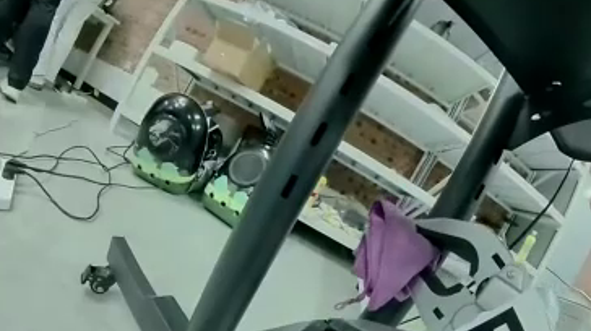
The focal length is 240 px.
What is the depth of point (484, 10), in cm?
17.4
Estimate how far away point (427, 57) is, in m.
1.40
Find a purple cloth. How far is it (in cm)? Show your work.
Position in the image: (392, 253)
Endpoints: (362, 281), (413, 224)
Size in the image = √((413 - 362)² + (281 - 224)²) = 76 px
Real size ≈ 7.1 cm
Distance = focal length · real size / size in the image = 240 · 7.1 / 76 = 22.4 cm
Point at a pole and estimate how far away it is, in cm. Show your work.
Position in the image: (306, 150)
Endpoints: (276, 148), (321, 174)
Size in the image = √((321 - 276)² + (174 - 148)²) = 52 px
Real size ≈ 4.4 cm
Distance = focal length · real size / size in the image = 240 · 4.4 / 52 = 20.3 cm
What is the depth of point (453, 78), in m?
1.45
